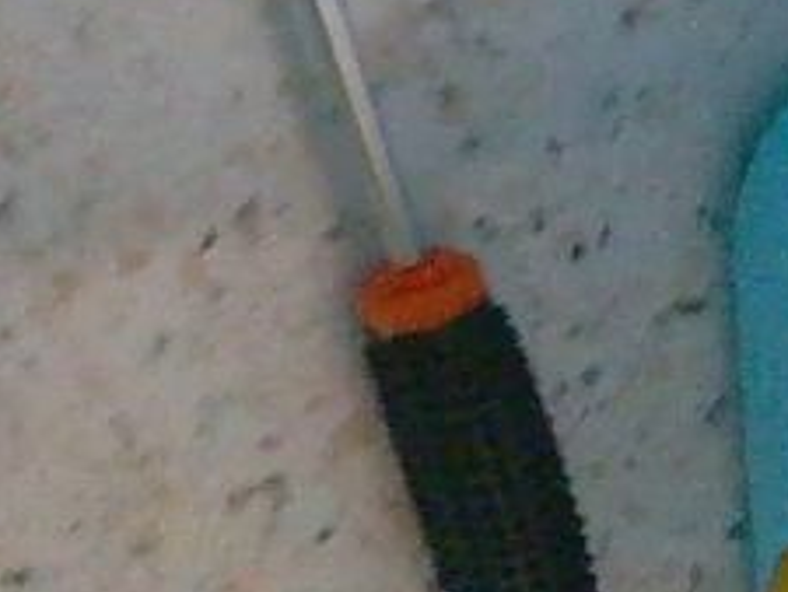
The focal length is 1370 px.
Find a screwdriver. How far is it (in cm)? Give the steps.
Position in the image: (467, 418)
Endpoints: (364, 350), (500, 304)
Apparent size = √((500 - 364)² + (350 - 304)²) = 144 px
True size ≈ 1.3 cm
Depth = focal length × true size / apparent size = 1370 × 1.3 / 144 = 12.4 cm
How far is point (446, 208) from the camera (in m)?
0.122
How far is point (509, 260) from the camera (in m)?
0.125
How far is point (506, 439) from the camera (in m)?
0.118
